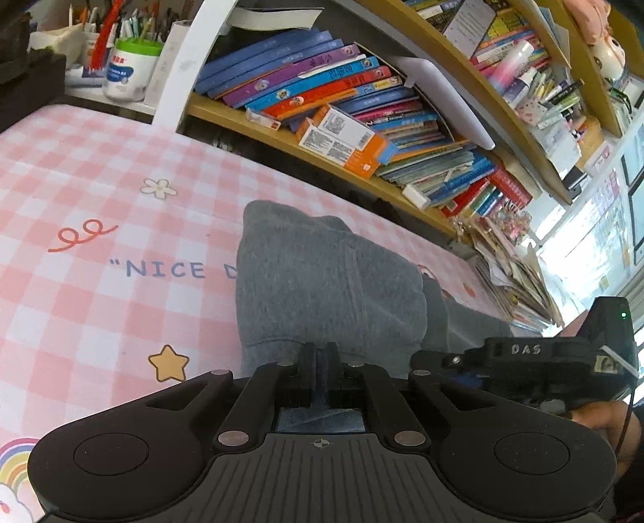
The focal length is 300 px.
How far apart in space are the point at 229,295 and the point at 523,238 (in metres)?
0.80

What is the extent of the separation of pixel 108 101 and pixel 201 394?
49.5 cm

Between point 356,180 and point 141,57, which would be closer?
point 141,57

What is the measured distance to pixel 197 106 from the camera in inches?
13.74

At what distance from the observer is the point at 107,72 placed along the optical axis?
0.29 m

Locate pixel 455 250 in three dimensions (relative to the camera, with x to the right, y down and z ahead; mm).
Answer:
(319, -66, 674)

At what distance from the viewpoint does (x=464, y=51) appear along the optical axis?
356 mm

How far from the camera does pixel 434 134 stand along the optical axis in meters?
0.52

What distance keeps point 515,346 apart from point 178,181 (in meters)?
0.33

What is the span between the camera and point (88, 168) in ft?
0.70

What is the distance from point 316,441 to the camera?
2.33 inches

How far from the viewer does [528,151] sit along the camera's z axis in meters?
0.53

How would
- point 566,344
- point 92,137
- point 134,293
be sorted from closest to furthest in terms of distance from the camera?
point 566,344
point 134,293
point 92,137

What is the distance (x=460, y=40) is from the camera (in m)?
0.34

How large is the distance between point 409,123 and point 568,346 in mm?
472

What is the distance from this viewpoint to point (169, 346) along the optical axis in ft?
0.54

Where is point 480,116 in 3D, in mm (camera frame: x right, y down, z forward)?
(357, -365, 541)

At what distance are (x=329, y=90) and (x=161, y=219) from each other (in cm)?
35.2

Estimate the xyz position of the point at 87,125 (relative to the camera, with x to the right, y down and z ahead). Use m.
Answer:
(-0.293, -0.191, 0.251)

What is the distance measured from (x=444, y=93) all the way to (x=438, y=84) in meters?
0.02

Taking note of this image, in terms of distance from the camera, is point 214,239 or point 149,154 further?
point 149,154

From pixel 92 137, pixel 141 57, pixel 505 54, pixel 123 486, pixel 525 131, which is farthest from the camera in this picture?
pixel 525 131

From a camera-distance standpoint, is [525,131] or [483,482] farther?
[525,131]
